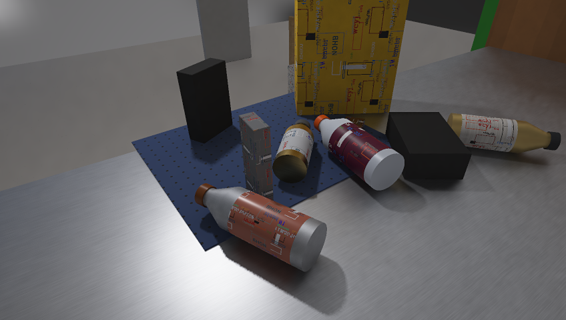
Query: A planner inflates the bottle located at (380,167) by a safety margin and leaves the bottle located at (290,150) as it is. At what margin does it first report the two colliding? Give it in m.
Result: 0.006
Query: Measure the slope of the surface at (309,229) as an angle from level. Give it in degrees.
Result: 8
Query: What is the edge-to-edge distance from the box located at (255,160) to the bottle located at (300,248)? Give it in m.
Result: 0.011
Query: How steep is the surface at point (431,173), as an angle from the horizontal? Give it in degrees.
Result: 90
